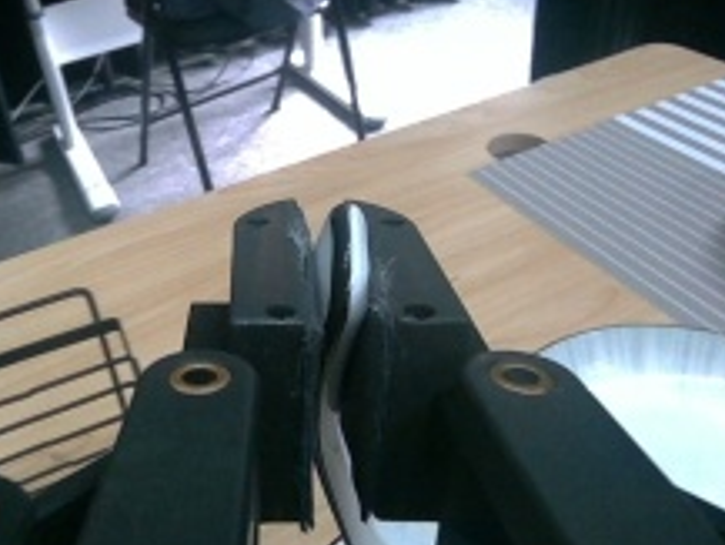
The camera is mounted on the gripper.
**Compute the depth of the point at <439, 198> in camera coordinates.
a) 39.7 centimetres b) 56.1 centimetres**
b) 56.1 centimetres

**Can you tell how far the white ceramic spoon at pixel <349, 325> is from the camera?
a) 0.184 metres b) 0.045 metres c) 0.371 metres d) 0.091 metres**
d) 0.091 metres

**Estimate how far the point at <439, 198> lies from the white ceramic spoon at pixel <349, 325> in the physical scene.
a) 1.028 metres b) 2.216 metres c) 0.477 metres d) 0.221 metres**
c) 0.477 metres

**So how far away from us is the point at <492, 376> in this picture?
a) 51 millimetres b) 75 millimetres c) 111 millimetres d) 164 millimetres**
b) 75 millimetres

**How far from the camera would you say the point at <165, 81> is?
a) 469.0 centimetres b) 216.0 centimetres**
b) 216.0 centimetres

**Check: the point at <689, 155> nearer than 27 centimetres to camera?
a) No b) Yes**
a) No

